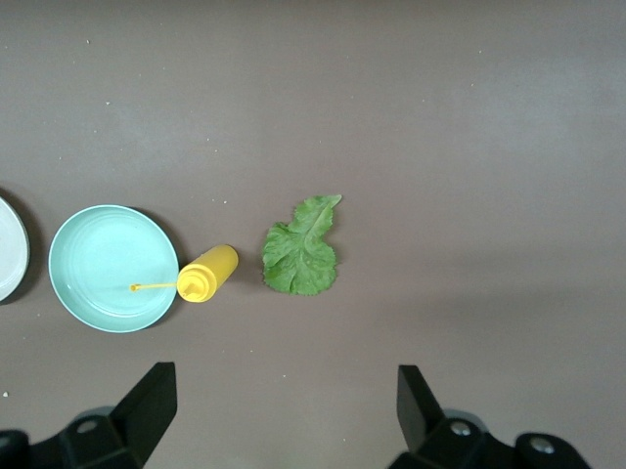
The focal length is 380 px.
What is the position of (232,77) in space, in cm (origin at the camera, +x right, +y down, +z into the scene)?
(-12.1, -23.0, 54.6)

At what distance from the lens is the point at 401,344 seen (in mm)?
605

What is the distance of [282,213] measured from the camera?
57.7 cm

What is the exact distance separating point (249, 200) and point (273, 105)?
0.14m

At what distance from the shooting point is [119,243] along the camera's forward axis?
1.907 feet

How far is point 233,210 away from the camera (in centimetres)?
57.7

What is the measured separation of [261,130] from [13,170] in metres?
0.39

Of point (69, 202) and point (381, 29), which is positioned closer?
point (381, 29)

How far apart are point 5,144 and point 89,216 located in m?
0.17

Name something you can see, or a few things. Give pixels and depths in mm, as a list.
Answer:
- lettuce leaf [304, 249]: 572 mm
- mint-green plate [103, 269]: 588 mm
- yellow squeeze bottle [206, 275]: 444 mm

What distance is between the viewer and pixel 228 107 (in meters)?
0.55

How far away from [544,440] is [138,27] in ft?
2.12

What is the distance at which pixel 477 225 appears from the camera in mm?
574

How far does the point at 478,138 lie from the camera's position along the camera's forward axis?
21.84 inches

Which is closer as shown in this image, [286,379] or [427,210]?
[427,210]

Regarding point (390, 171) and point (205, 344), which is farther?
point (205, 344)

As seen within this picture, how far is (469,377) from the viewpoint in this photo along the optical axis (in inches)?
24.10

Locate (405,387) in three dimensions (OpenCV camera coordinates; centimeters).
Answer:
(3.2, 5.3, 13.3)
